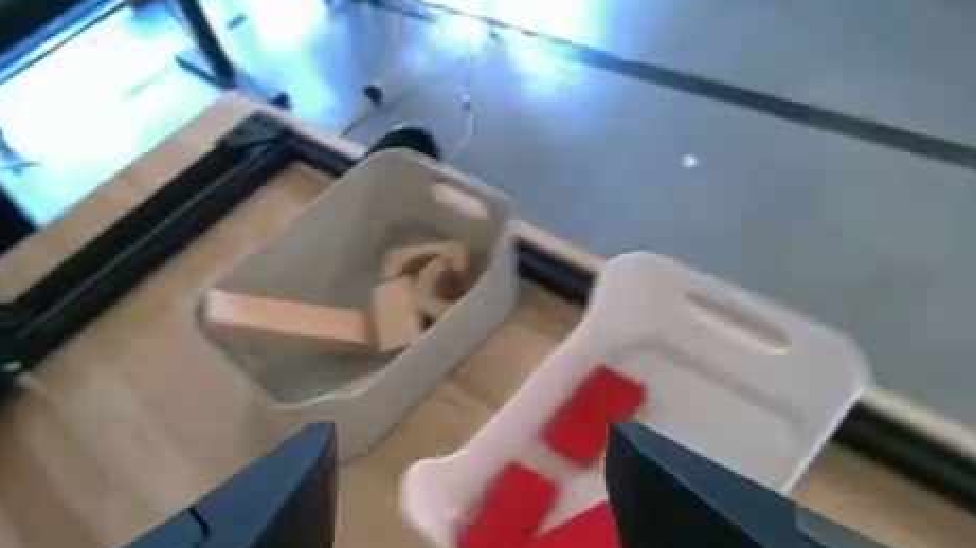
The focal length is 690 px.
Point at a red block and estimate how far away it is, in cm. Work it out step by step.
Position in the image: (521, 491)
Edge pixels: (481, 502), (533, 534)
Size in the image = √((533 − 481)² + (534 − 502)²) = 61 px
Physical size ≈ 3.4 cm
Depth = focal length × physical size / size in the image = 690 × 3.4 / 61 = 38.5 cm
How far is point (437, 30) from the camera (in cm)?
268.3
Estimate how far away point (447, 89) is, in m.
2.410
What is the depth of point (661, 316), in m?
0.420
